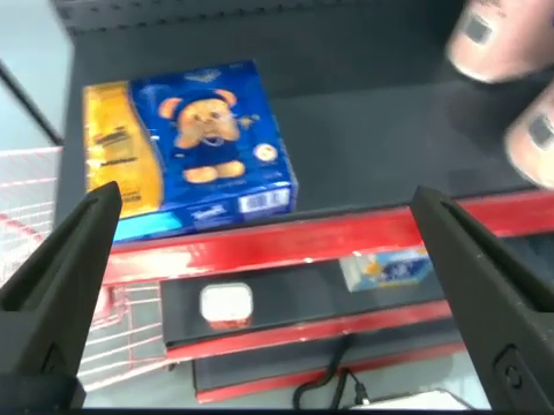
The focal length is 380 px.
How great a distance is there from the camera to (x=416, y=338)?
1.095 m

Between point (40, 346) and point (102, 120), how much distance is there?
0.271 m

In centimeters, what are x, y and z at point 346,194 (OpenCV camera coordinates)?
(6.0, -1.2, 33.4)

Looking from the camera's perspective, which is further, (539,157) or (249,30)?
(249,30)

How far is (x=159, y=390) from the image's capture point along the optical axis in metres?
1.070

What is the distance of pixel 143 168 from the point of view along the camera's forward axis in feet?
0.919

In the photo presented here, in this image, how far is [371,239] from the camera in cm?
34.3

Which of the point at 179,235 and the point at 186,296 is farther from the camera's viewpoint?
the point at 186,296

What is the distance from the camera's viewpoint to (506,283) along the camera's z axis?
3.57 inches

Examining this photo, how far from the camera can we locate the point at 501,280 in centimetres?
8.9

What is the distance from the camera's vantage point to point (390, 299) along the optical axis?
72.0 cm

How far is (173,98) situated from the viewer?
315 millimetres

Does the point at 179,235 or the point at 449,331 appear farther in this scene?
the point at 449,331

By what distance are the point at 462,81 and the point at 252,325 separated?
50.1 centimetres

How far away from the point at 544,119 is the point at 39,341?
377mm

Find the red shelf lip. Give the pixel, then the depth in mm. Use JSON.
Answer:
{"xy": [334, 248], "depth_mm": 341}

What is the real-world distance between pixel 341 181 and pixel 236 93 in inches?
4.70

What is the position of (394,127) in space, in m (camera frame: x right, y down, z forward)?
(0.112, -0.077, 0.374)
